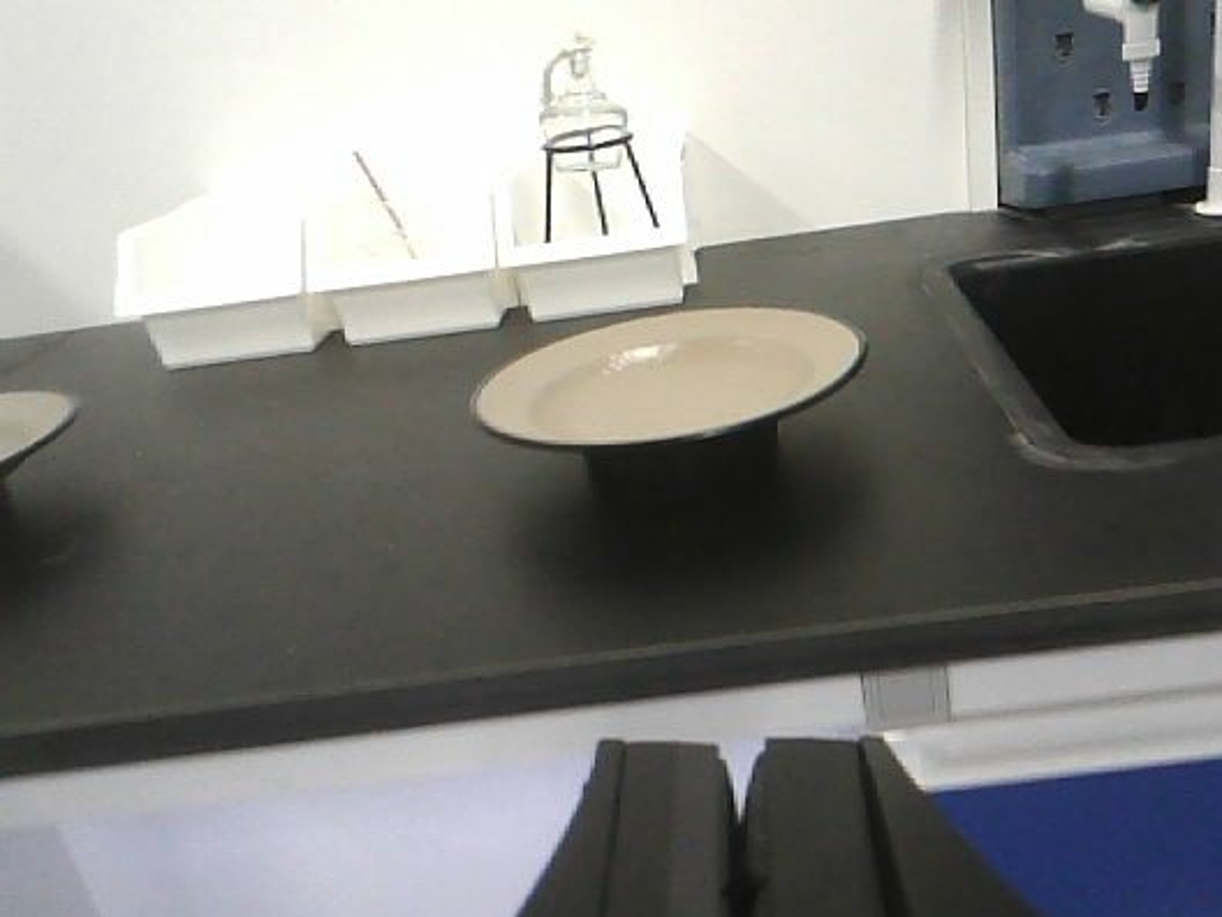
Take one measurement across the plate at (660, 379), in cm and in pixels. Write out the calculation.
True span ≈ 21.7 cm
Endpoints: (472, 406), (864, 350)
Span in the image = √((864 - 472)² + (406 - 350)²) = 396 px
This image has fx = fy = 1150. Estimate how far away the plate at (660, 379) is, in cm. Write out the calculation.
Distance from the camera = focal length × true span / span in the image = 1150 × 21.7 / 396 = 63.0 cm
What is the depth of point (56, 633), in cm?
56.6
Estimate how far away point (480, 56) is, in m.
1.08
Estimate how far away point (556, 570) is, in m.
0.55
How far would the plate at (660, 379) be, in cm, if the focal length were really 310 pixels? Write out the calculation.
Distance from the camera = focal length × true span / span in the image = 310 × 21.7 / 396 = 17.0 cm
